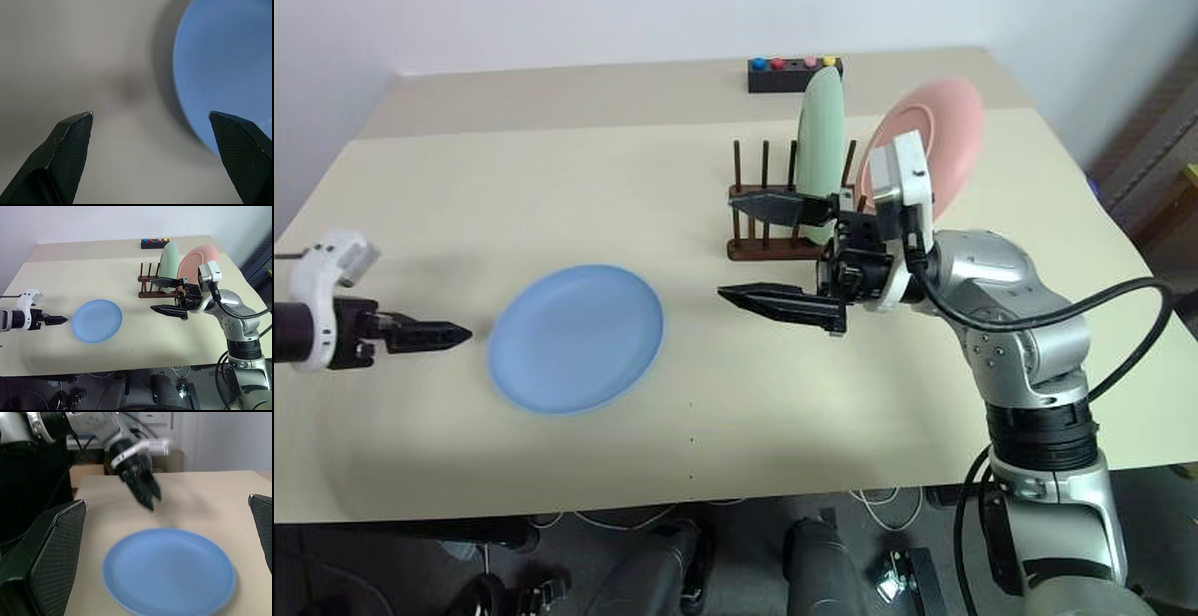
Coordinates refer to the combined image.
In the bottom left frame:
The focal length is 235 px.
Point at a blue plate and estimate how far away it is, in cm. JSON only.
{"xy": [168, 577], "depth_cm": 33.1}
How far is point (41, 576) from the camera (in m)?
0.061
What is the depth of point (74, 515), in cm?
8.5
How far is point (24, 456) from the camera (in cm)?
42.7
